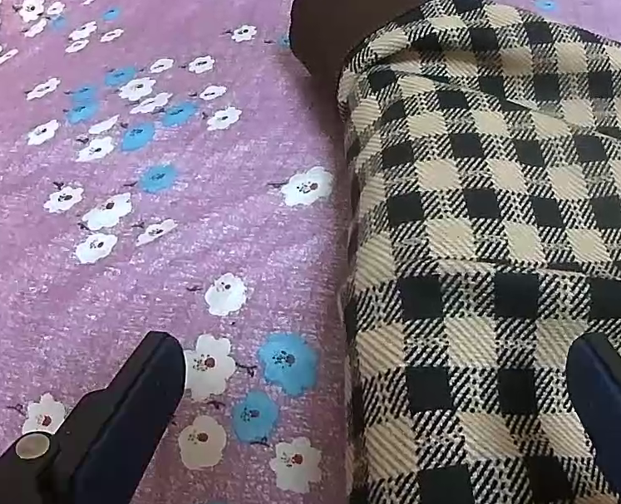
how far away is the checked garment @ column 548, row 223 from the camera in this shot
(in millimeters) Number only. 166
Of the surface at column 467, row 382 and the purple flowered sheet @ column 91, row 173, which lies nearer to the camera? surface at column 467, row 382
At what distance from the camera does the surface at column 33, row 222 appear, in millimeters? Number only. 251
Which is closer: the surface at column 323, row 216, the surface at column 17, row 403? surface at column 17, row 403
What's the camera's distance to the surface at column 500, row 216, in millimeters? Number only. 163
